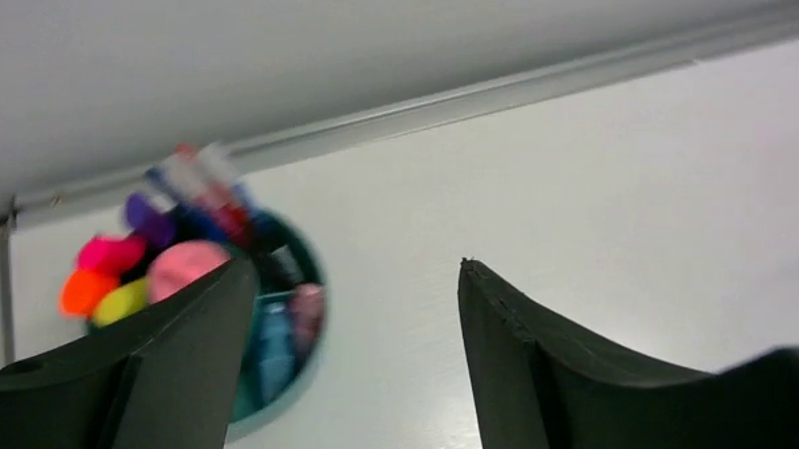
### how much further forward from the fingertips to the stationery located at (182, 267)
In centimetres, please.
Looks like 7.0 cm.

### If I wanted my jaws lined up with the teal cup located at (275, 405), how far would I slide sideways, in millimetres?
Estimate: 52 mm to the left.

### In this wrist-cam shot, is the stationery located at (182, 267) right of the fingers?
no

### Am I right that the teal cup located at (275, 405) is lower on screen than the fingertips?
Yes.

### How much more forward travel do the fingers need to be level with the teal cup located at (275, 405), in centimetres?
About 2.8 cm.

